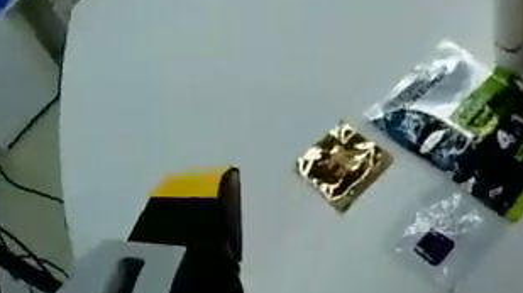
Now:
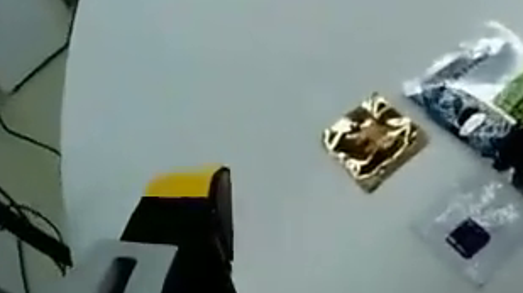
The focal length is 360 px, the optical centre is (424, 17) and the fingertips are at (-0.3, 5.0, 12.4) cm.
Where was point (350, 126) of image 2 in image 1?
[320, 153]
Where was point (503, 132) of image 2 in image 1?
[461, 147]
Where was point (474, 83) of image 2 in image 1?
[432, 103]
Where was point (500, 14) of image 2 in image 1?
[454, 32]
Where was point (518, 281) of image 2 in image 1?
[485, 285]
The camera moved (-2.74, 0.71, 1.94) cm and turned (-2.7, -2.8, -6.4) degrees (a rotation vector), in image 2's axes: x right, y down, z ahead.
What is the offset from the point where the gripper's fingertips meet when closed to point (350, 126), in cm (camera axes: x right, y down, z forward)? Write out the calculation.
In image 1: (320, 153)
Lens distortion: too large to triangulate
Estimated depth ~ 27.1 cm
Right of the camera ~ -5.8 cm
Down from the camera ~ 8.6 cm
Offset = (right, down, depth) - fingertips = (-5.8, 8.6, 27.1) - (-0.3, 5.0, 12.4) = (-5.5, 3.6, 14.7) cm
If I closed now, would that point be between the fingertips? no
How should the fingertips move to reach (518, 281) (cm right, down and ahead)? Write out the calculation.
In image 1: (485, 285)
Lens distortion: too large to triangulate
Estimated depth ~ 17.2 cm
Right of the camera ~ 5.8 cm
Down from the camera ~ 16.3 cm
Offset = (right, down, depth) - fingertips = (5.8, 16.3, 17.2) - (-0.3, 5.0, 12.4) = (6.1, 11.3, 4.8) cm
If I closed now, would that point be between the fingertips? no
